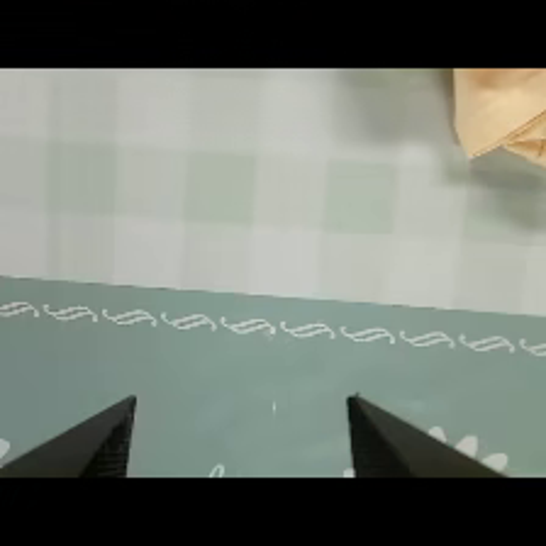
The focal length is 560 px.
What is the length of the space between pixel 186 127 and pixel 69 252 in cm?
10.2

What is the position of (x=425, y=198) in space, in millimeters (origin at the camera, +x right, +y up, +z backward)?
(110, 61, -326)

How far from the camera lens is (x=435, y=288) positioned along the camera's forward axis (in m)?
0.34

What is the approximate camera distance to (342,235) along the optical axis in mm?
332

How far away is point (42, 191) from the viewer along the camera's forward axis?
1.091ft

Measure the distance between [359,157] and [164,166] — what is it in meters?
0.11

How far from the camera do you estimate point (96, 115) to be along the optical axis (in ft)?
1.06

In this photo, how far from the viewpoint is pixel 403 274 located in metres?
0.34

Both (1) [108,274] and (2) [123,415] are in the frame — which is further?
(1) [108,274]

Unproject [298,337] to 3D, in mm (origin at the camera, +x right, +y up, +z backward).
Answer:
(38, -21, -344)

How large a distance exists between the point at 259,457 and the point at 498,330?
0.17 meters

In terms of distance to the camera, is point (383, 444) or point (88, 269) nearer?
point (383, 444)

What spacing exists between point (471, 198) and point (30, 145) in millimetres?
259

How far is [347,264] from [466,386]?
107 millimetres

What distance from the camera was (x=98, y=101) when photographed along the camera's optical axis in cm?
32.2

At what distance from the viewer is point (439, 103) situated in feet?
1.04

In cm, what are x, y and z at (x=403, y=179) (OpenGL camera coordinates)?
(9.7, 7.2, -32.4)

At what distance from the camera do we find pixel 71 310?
1.135 ft

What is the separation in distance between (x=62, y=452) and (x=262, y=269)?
21.0cm

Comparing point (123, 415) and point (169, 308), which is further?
point (169, 308)

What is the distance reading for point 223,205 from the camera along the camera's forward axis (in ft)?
1.09
